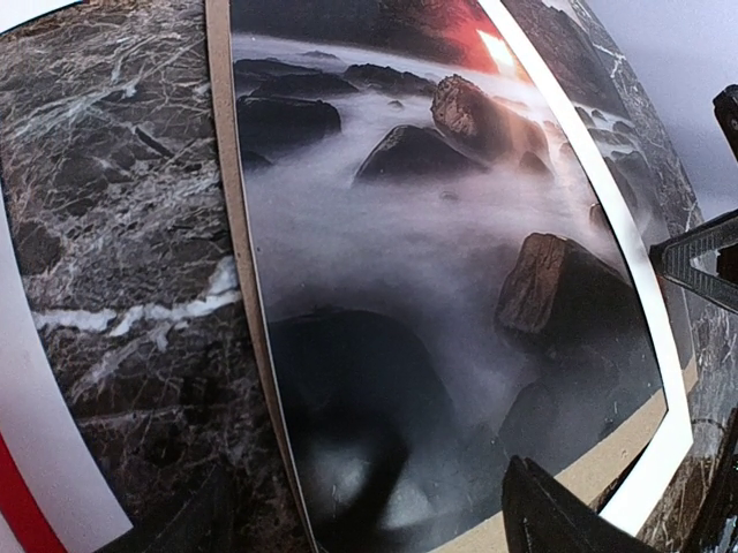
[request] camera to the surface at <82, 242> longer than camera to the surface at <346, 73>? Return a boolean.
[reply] false
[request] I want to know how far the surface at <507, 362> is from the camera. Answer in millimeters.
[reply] ~141mm
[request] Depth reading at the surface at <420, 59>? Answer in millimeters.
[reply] ~158mm
